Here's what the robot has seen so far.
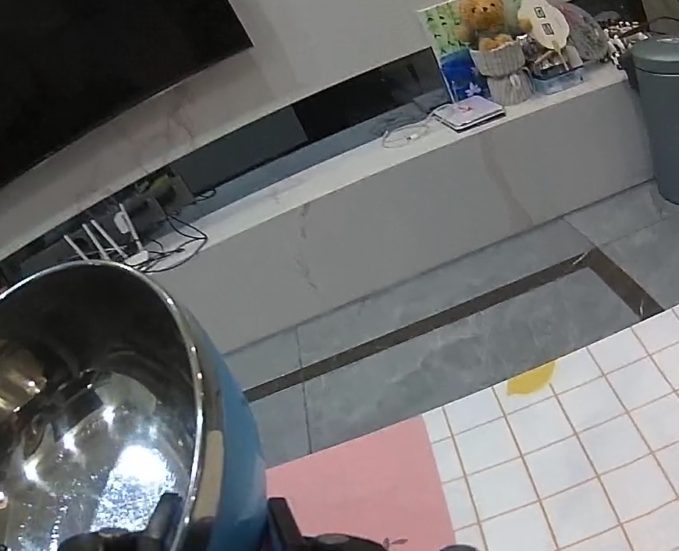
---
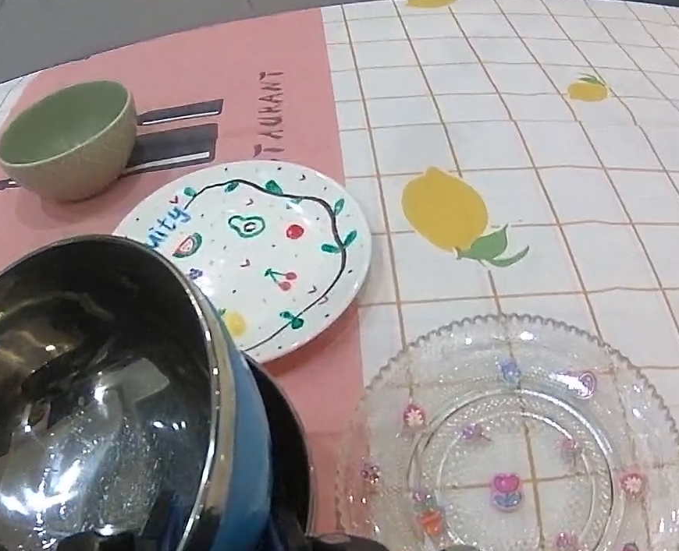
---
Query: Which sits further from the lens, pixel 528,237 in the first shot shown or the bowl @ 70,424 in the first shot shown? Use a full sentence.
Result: As for the bowl @ 70,424 in the first shot shown and pixel 528,237 in the first shot shown, the farther away is pixel 528,237 in the first shot shown.
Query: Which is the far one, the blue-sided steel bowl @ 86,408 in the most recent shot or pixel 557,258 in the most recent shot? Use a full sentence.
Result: Of the blue-sided steel bowl @ 86,408 in the most recent shot and pixel 557,258 in the most recent shot, the one farther from the camera is pixel 557,258 in the most recent shot.
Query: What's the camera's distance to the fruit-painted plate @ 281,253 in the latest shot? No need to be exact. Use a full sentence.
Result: The depth of the fruit-painted plate @ 281,253 in the latest shot is 0.3 m.
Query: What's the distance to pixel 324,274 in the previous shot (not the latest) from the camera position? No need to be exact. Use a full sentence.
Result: Pixel 324,274 in the previous shot (not the latest) sits 1.5 m from the camera.
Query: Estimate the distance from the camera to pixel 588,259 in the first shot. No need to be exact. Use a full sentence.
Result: The scene depth at pixel 588,259 in the first shot is 1.3 m.
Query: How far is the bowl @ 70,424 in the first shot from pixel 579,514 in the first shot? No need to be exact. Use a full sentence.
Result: The bowl @ 70,424 in the first shot and pixel 579,514 in the first shot sit about 0.4 m from each other.
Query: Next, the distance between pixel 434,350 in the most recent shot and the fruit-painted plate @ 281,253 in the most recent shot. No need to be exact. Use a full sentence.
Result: The estimated distance from the fruit-painted plate @ 281,253 in the most recent shot to pixel 434,350 in the most recent shot is 0.1 m.
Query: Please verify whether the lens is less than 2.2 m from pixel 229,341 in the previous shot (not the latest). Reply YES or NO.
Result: YES.
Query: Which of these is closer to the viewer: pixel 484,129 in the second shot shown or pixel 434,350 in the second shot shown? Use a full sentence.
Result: Between pixel 484,129 in the second shot shown and pixel 434,350 in the second shot shown, the one closer to the camera is pixel 434,350 in the second shot shown.
